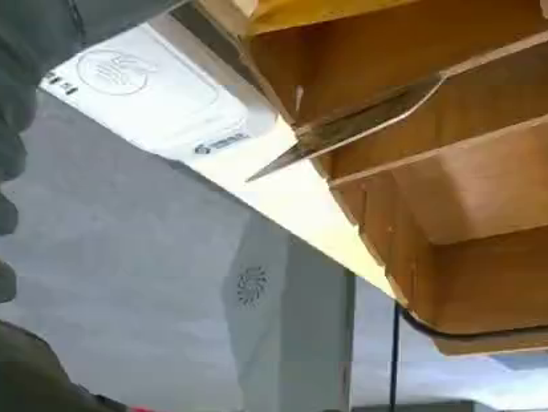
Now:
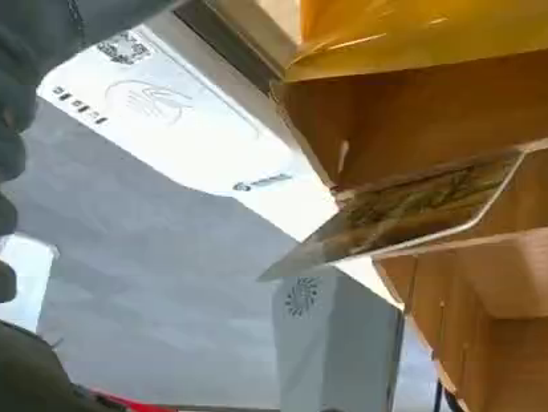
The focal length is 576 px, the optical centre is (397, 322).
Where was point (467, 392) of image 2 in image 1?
[418, 304]
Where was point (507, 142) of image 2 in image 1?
[428, 71]
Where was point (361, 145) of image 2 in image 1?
[312, 88]
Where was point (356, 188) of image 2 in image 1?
[312, 121]
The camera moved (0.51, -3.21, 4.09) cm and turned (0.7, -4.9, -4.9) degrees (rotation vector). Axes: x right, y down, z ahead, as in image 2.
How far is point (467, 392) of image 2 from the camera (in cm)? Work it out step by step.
Match in image 1: (418, 304)
Lens distortion: small
With the camera's turn undone = (418, 304) rotated by (-0.7, 4.9, 4.9) degrees = (469, 315)
Shift in y = 315 - 392 = -77 px
Pixels from centre = 315 - 322 = -7 px
Depth = (focal length × move down - pixels from centre × move ahead) / shift = (576 × (-3.21) - (-7) × 4.09) / (-77) = (-1848.96 - (-28.63)) / (-77) = -1820.33 / (-77) = 23.6 cm
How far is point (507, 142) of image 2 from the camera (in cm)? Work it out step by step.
Match in image 1: (428, 71)
Lens distortion: small
With the camera's turn undone = (428, 71) rotated by (-0.7, 4.9, 4.9) degrees = (499, 83)
Shift in y = 83 - 142 = -59 px
Pixels from centre = 83 - 322 = -239 px
Depth = (focal length × move down - pixels from centre × move ahead) / shift = (576 × (-3.21) - (-239) × 4.09) / (-59) = (-1848.96 - (-977.51)) / (-59) = -871.45 / (-59) = 14.8 cm
